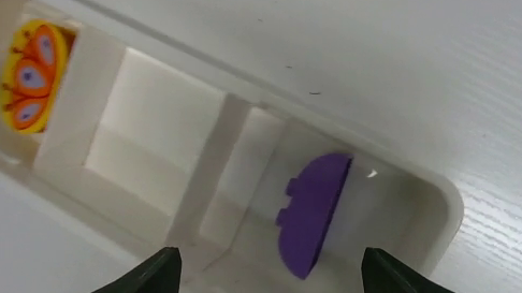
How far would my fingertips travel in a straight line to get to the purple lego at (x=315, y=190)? It's 2.3 in.
